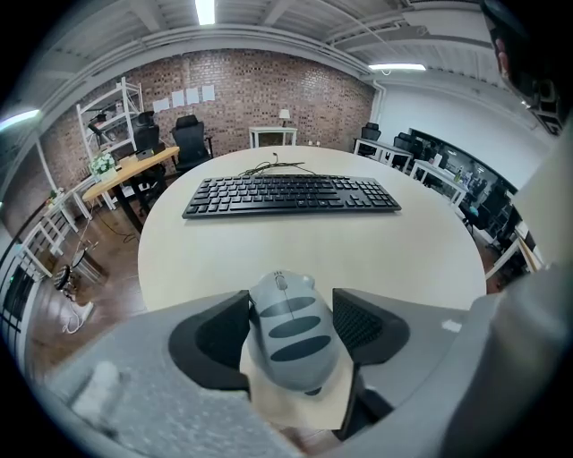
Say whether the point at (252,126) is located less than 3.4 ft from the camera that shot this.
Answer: No.
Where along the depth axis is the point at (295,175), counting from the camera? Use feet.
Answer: 1.0
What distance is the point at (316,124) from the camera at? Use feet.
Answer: 9.2
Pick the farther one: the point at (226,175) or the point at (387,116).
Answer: point at (387,116)
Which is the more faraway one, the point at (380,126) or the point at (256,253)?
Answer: point at (380,126)
